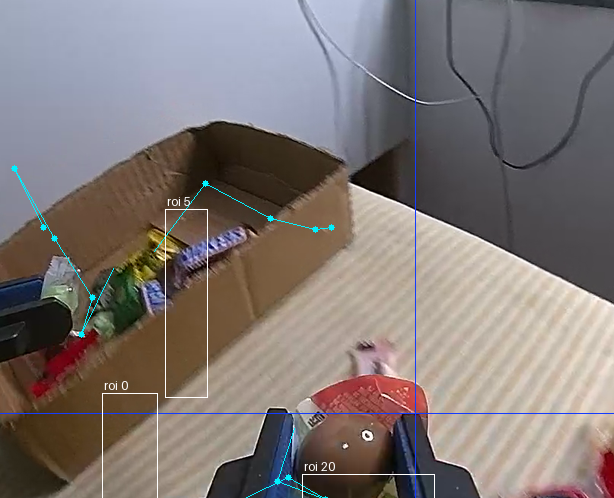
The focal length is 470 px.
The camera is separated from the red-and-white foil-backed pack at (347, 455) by 107 millimeters.
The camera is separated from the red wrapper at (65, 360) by 252 millimeters.
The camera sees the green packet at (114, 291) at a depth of 308 millimeters.
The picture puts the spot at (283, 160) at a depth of 352 millimeters.
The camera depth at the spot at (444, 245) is 318 millimeters.
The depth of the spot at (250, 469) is 90 millimeters.
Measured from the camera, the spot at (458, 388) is 230 millimeters away.
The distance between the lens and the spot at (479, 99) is 585 millimeters.
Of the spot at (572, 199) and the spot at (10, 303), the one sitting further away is the spot at (572, 199).
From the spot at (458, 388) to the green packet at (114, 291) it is 232 millimeters.
